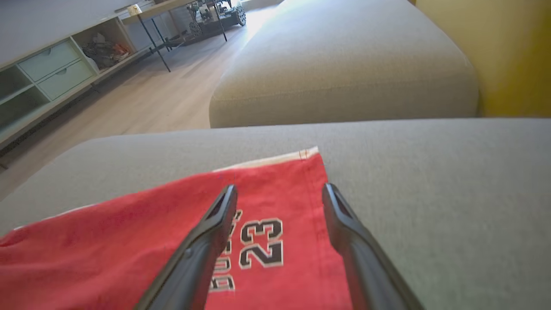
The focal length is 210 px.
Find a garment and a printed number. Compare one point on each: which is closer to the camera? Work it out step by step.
Garment: at (83, 258), depth ≈ 15.3 cm
Printed number: at (270, 259), depth ≈ 13.2 cm
Depths: 13.2 < 15.3
Closer to the camera: printed number
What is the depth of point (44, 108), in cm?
150.0
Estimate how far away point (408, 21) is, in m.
0.495
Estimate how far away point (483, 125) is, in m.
0.196
